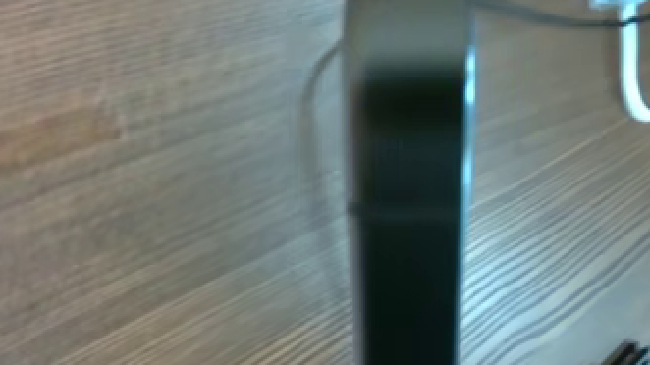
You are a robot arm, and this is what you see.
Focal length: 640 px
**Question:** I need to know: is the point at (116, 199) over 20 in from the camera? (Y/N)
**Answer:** N.

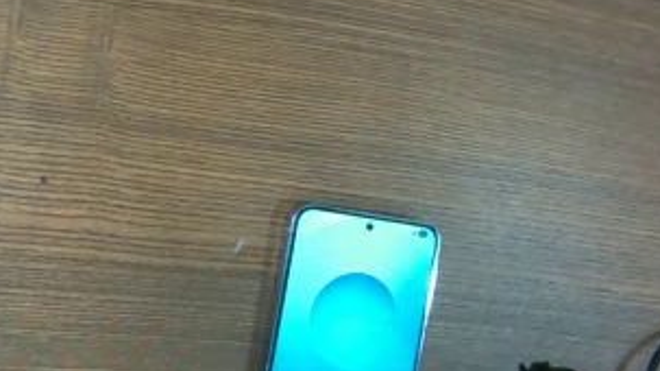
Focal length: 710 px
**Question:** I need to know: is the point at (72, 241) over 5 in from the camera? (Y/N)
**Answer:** Y.

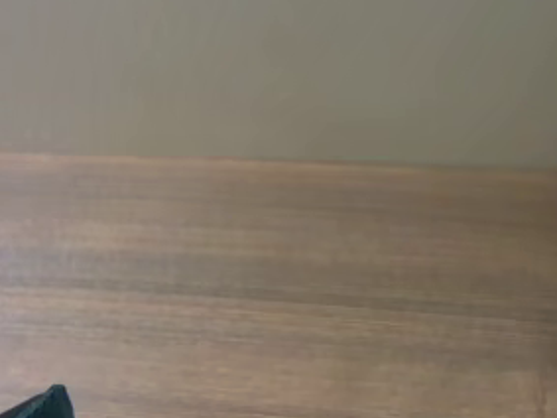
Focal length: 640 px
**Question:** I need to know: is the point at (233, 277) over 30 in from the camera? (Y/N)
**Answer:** N.

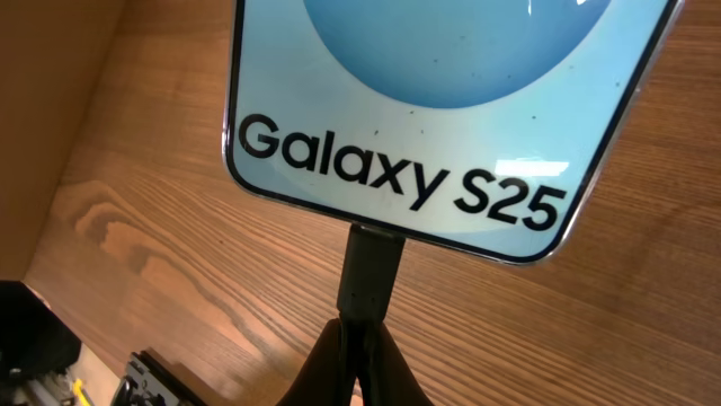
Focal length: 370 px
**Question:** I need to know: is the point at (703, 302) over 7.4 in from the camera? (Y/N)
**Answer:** Y.

